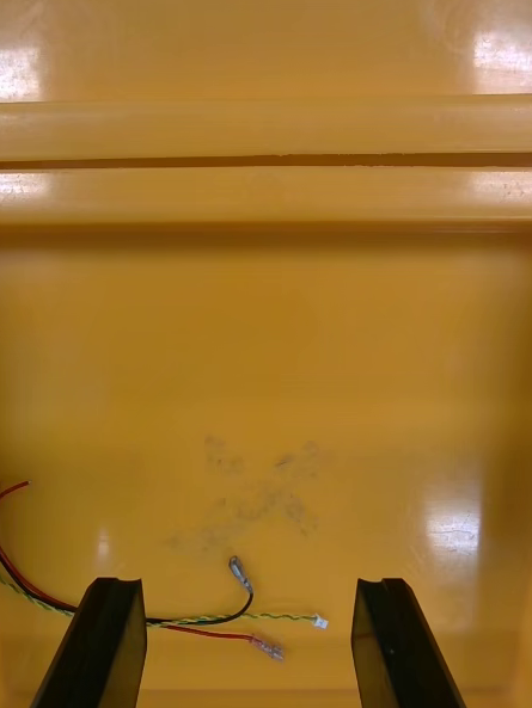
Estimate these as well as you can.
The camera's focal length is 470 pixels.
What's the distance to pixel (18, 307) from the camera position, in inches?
8.2
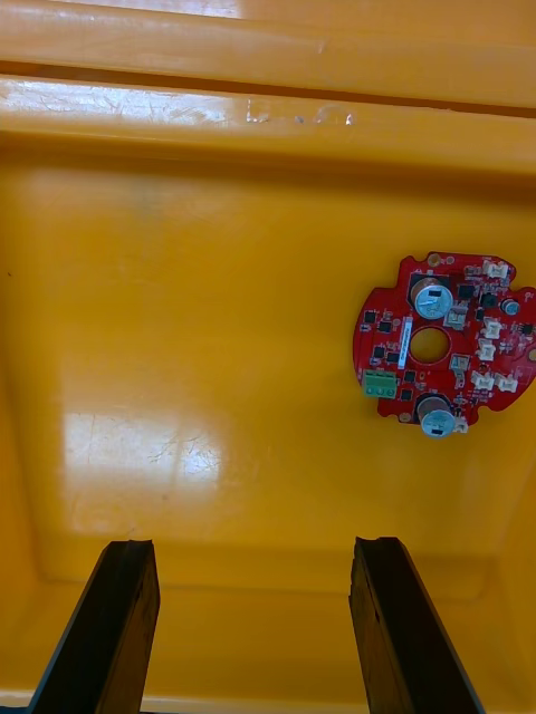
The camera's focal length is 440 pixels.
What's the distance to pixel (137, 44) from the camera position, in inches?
4.7
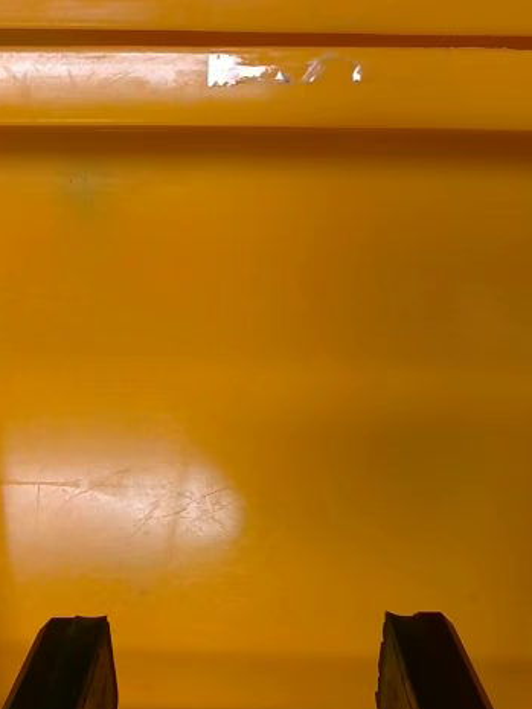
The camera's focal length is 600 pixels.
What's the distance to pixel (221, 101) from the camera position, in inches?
4.8
